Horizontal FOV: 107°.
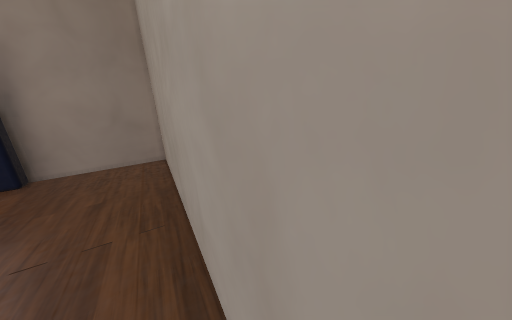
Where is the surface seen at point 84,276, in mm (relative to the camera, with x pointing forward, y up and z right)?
(832, -510, -750)

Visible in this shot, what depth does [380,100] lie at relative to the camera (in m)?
0.094

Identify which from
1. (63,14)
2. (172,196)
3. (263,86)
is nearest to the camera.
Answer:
(263,86)

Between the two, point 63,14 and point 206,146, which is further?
point 63,14

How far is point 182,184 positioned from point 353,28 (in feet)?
3.799

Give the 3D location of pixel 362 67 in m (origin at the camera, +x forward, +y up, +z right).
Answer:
(0.098, 0.048, 0.055)

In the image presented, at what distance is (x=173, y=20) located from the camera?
1.578 ft

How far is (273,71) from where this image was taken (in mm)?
164

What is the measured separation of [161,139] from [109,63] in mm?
948

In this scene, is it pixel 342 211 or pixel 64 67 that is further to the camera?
pixel 64 67

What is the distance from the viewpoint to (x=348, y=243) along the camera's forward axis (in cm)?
12.8

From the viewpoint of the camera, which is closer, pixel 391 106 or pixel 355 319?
pixel 391 106

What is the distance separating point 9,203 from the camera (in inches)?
60.64

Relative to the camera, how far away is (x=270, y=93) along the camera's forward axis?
0.569ft

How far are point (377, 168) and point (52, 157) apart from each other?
2.921 metres

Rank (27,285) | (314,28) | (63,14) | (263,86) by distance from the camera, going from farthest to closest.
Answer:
1. (63,14)
2. (27,285)
3. (263,86)
4. (314,28)

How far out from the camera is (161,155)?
2.517 meters

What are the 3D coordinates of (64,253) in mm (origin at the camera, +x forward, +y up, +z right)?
(971, -478, -978)

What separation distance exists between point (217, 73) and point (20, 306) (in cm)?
116.0

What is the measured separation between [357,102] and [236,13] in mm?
173

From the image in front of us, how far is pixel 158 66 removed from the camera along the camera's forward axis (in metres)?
1.052

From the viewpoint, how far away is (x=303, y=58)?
0.432 ft

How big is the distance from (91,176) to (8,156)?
2.005 ft
